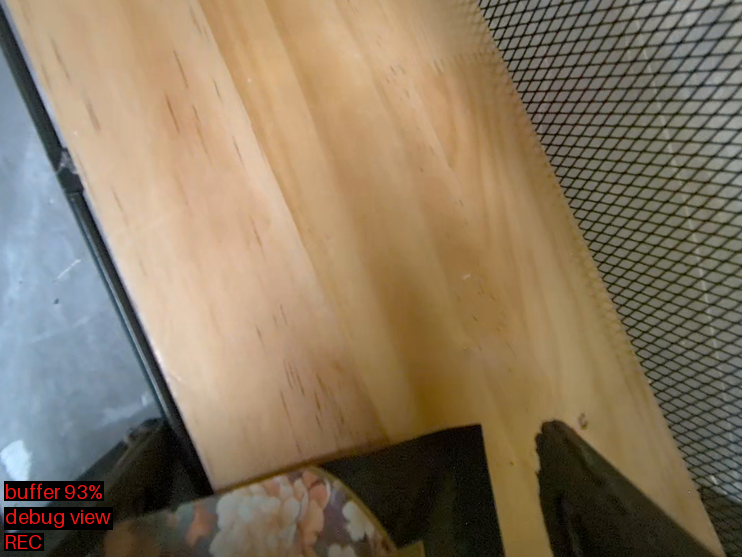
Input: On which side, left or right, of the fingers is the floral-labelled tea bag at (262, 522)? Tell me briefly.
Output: Relative to the gripper, the floral-labelled tea bag at (262, 522) is on the left.
